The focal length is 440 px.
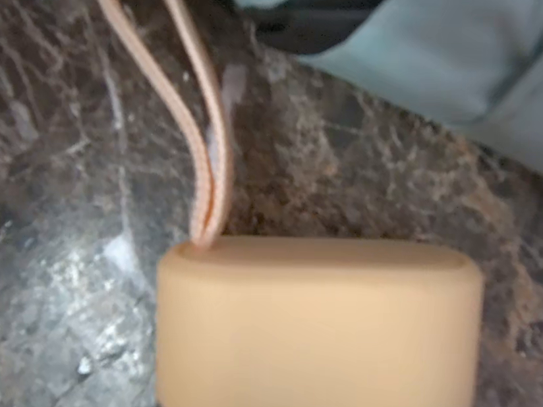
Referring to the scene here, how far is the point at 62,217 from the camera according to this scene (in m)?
0.090

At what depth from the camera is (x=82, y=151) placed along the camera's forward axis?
3.48 inches

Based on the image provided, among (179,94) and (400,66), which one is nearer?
(400,66)

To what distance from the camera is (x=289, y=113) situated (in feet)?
0.284

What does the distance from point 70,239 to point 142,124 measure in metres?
0.026

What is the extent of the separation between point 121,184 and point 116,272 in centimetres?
1.7

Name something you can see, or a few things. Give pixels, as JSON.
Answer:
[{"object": "beige umbrella", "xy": [317, 330]}]

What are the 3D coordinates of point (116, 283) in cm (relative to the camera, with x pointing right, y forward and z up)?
(-3.2, 9.2, -1.5)

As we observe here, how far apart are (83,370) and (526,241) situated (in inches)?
3.79

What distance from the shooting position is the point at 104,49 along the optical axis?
0.085m

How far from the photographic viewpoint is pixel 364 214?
0.089 meters

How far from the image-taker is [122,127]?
0.087 meters

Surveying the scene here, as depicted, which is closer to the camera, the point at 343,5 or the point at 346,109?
the point at 343,5

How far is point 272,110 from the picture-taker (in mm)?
86

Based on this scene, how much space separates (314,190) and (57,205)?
51 mm

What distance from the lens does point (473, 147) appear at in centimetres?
8.7

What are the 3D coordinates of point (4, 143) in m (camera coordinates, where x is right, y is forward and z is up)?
(-0.052, 0.088, 0.011)
